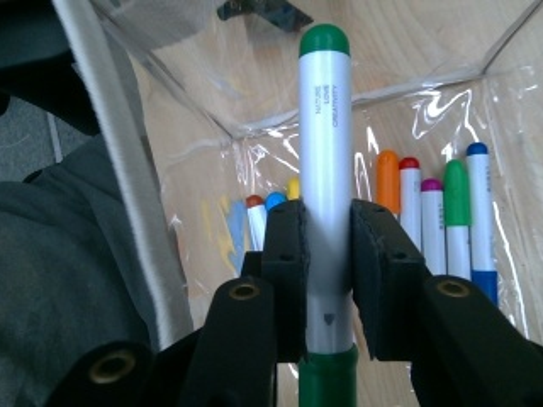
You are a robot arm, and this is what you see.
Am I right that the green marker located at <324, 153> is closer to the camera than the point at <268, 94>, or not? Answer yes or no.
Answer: Yes
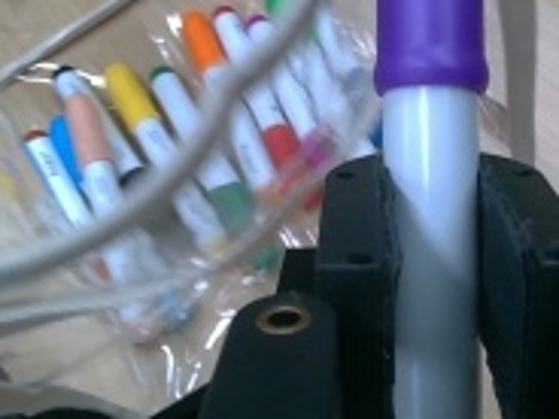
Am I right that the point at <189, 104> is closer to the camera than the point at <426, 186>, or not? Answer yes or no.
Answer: No
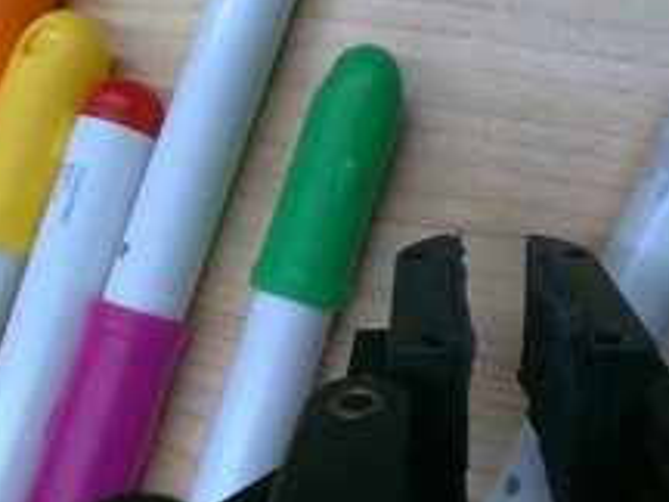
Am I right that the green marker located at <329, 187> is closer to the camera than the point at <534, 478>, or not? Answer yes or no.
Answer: No
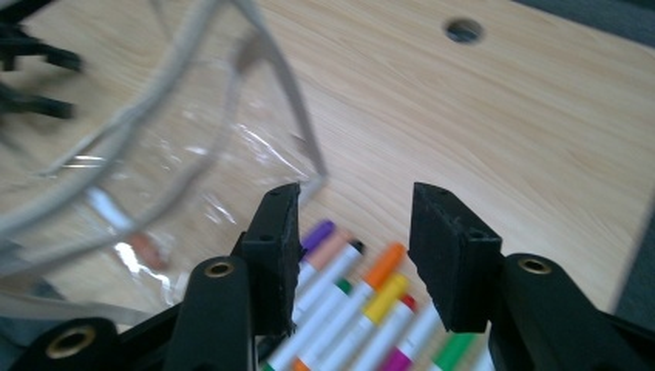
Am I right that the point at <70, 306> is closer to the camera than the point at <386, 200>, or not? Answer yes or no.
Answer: Yes
